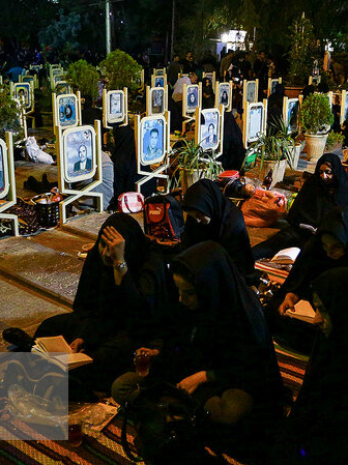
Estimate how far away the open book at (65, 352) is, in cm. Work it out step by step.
Endpoints: (36, 338), (85, 364)
Actual size ≈ 36.1 cm
Apparent size = √((85 - 36)² + (364 - 338)²) = 55 px
Focal length ≈ 570 px
Depth = focal length · actual size / apparent size = 570 · 36.1 / 55 = 374.1 cm
